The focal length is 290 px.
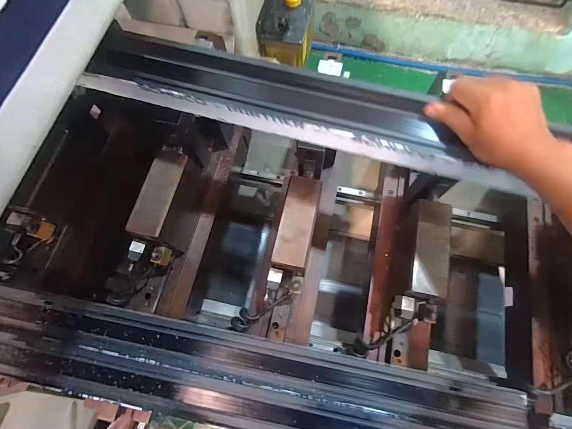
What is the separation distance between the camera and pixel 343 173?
93.0 cm

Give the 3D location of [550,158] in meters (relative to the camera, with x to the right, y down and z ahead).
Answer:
(0.296, -0.063, 0.310)

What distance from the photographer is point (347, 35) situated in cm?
204.5

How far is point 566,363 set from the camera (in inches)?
21.46

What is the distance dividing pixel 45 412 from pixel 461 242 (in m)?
1.725

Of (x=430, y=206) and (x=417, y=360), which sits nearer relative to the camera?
(x=430, y=206)

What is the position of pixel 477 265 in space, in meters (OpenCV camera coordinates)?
(0.825, 0.221, 1.188)

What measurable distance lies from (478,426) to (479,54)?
238.1 cm

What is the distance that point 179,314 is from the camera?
0.630 m

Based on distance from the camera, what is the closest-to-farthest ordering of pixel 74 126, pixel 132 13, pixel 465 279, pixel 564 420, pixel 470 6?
1. pixel 564 420
2. pixel 74 126
3. pixel 132 13
4. pixel 465 279
5. pixel 470 6

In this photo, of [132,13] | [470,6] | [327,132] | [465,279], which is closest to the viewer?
[327,132]

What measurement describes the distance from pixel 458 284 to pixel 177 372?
3.991 feet

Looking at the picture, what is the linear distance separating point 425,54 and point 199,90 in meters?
2.236

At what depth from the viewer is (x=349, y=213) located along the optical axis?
99.7 centimetres

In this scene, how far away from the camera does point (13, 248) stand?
2.140ft

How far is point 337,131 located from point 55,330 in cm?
64.1

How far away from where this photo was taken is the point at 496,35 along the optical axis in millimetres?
1892

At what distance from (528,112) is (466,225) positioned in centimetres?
62.8

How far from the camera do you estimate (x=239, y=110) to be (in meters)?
0.436

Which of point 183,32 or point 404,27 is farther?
point 404,27

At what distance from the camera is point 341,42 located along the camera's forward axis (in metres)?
2.147

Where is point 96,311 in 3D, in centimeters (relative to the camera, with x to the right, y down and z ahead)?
(-37.5, 19.4, 58.0)

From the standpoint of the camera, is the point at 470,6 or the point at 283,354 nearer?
the point at 283,354
